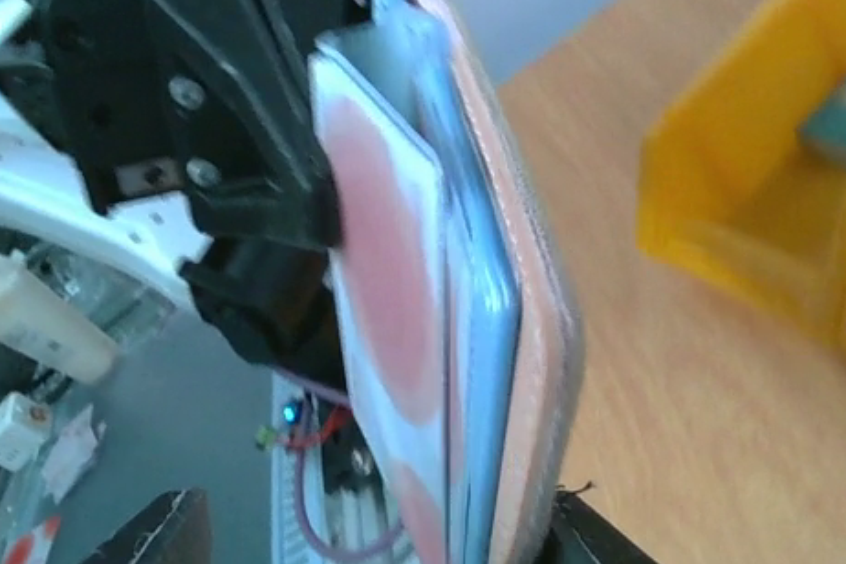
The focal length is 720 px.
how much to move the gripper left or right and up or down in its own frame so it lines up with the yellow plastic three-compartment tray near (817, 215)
Right by 8.9 inches, then down by 2.3 inches
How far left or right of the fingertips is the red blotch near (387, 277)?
Right by 0.1 inches
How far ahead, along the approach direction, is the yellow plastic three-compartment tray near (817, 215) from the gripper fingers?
About 10.5 inches
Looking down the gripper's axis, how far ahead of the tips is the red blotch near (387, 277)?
About 1.0 inches
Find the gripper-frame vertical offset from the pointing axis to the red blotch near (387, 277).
Up by 1.0 inches
